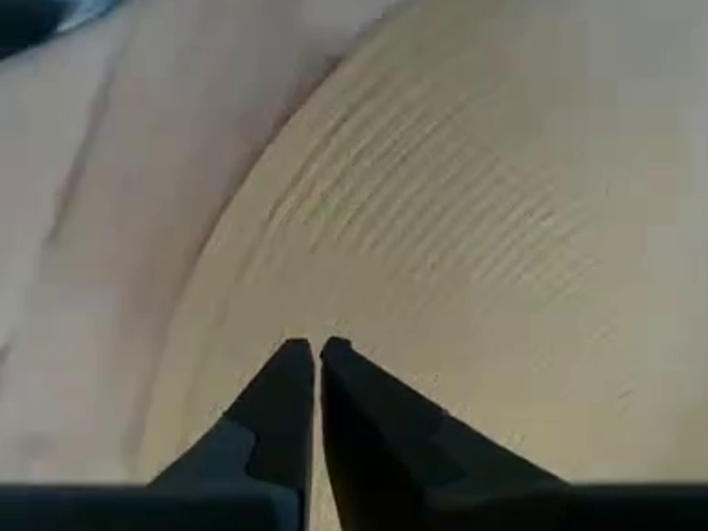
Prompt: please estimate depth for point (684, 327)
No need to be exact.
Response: 227mm

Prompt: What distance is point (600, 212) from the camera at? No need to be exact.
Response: 197mm

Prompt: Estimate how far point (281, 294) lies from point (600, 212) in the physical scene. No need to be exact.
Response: 105mm

